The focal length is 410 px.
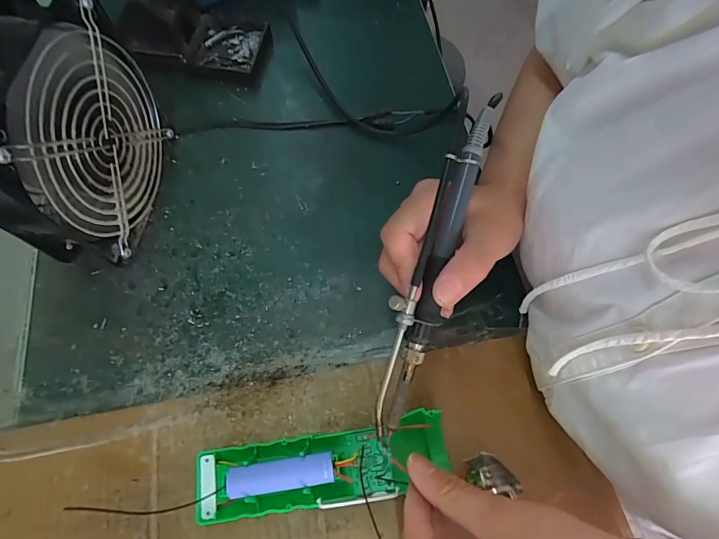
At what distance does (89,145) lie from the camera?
0.263 metres

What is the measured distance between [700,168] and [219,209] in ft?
1.045

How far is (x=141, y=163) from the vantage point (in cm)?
32.2

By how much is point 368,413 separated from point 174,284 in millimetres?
182

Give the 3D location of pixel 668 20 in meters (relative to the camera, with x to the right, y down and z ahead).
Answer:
(0.133, -0.107, 0.175)

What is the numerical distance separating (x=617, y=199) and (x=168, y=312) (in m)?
0.309

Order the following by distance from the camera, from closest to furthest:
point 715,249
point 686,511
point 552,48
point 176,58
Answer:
point 715,249 < point 686,511 < point 552,48 < point 176,58

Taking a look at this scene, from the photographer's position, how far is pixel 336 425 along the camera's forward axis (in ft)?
0.936

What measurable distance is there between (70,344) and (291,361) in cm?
16.5

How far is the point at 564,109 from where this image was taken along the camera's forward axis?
0.236 meters

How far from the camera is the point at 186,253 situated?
33.5cm

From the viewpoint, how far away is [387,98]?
0.669 m

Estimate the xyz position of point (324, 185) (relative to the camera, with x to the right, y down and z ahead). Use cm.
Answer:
(-3.2, -7.6, 36.8)

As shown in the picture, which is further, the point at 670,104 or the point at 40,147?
the point at 40,147

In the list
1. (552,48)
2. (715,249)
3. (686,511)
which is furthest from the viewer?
(552,48)

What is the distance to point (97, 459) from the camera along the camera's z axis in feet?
0.882

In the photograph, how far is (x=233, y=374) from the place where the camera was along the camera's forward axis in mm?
300

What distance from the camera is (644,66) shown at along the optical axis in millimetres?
188

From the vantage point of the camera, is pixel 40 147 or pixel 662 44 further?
pixel 40 147

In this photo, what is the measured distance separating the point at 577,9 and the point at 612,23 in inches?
2.03

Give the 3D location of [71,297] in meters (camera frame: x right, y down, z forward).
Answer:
(-0.222, 0.022, 0.314)

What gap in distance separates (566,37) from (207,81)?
0.299 meters

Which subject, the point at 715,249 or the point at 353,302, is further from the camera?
the point at 353,302
